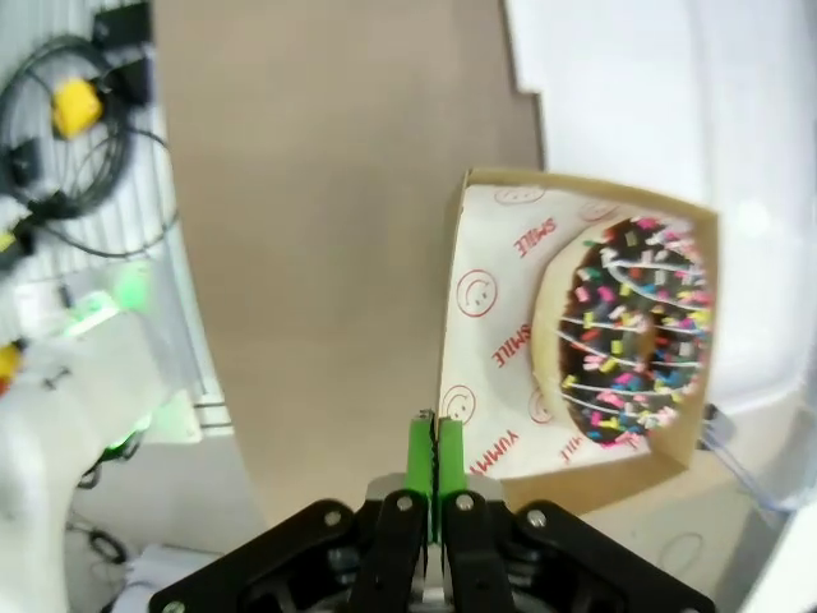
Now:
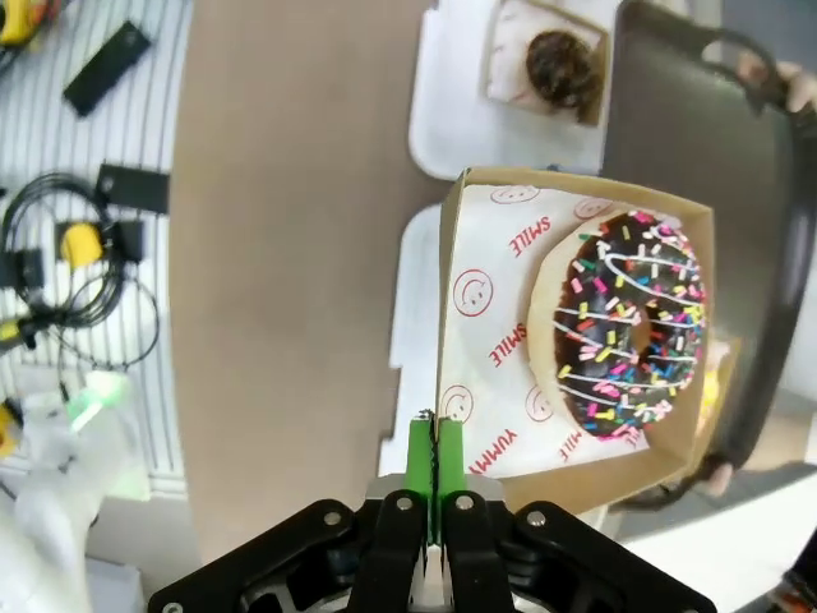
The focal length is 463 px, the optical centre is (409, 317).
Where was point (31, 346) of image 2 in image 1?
[29, 252]
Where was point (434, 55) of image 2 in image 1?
out of view
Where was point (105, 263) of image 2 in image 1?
[107, 122]
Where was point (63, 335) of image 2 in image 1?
[66, 231]
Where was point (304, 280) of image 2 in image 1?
out of view
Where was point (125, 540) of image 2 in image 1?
[230, 528]
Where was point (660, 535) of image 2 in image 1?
out of view
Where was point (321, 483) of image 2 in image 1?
[428, 344]
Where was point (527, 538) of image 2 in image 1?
on the gripper
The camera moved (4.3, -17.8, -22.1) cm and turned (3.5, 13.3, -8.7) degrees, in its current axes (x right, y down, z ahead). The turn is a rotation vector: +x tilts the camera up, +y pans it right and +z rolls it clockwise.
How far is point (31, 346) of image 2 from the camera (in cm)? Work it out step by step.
In image 1: (29, 252)
Lens distortion: too large to triangulate
Depth: about 53.4 cm
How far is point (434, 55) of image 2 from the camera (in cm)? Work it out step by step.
In image 1: out of view, so can't triangulate
Depth: about 43.1 cm
